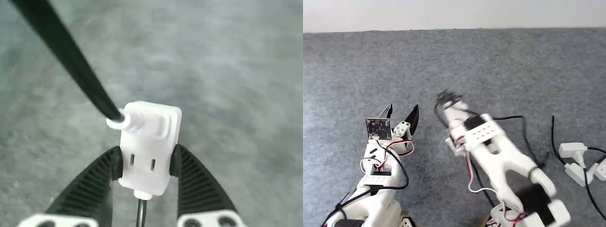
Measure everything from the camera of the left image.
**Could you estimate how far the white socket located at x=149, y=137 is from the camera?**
The white socket located at x=149, y=137 lies at roughly 12.0 centimeters from the camera.

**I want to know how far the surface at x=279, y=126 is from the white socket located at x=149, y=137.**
Measured point to point, the surface at x=279, y=126 and the white socket located at x=149, y=137 are 9.3 centimeters apart.

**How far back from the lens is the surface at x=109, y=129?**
In camera coordinates, the surface at x=109, y=129 has a depth of 14.6 centimeters.

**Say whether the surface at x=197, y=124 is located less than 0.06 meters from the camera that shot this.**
No

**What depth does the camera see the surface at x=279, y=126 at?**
The distance from the camera to the surface at x=279, y=126 is 14.8 centimeters.

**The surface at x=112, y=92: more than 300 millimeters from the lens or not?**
No

